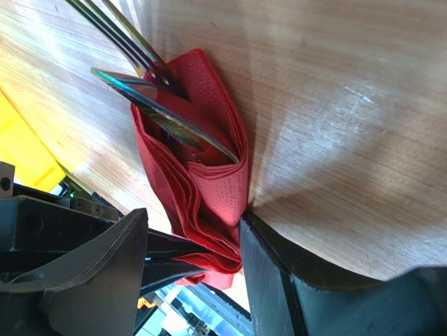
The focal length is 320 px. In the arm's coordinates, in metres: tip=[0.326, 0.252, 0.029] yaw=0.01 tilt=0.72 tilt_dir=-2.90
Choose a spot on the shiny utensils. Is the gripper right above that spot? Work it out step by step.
Shiny utensils: at (157, 111)
Going straight down, the gripper lands at: (193, 214)
Error right in the picture ≈ -0.012 m
Error up in the picture ≈ 0.062 m
Picture right, in the arm's axes = (cos(yaw), sin(yaw)) = (cos(0.01), sin(0.01)) = (1.000, 0.010)
Picture up, in the arm's axes = (-sin(yaw), cos(yaw)) = (-0.010, 1.000)
Move = error right · picture right + error up · picture up = -0.012 · (1.000, 0.010) + 0.062 · (-0.010, 1.000) = (-0.013, 0.062) m
Goal = tip + move = (0.326, 0.252) + (-0.013, 0.062) = (0.313, 0.314) m
Length of the move = √((-0.013)² + 0.062²) = 0.063 m
Lined up (within 0.02 m)? 0.063 ≥ 0.02, so no
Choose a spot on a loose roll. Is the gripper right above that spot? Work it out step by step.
Loose roll: at (209, 178)
Going straight down, the gripper lands at: (193, 214)
Error right in the picture ≈ 0.005 m
Error up in the picture ≈ 0.034 m
Picture right, in the arm's axes = (cos(yaw), sin(yaw)) = (cos(0.01), sin(0.01)) = (1.000, 0.010)
Picture up, in the arm's axes = (-sin(yaw), cos(yaw)) = (-0.010, 1.000)
Move = error right · picture right + error up · picture up = 0.005 · (1.000, 0.010) + 0.034 · (-0.010, 1.000) = (0.005, 0.034) m
Goal = tip + move = (0.326, 0.252) + (0.005, 0.034) = (0.331, 0.286) m
Length of the move = √(0.005² + 0.034²) = 0.034 m
Lined up (within 0.02 m)? 0.034 ≥ 0.02, so no
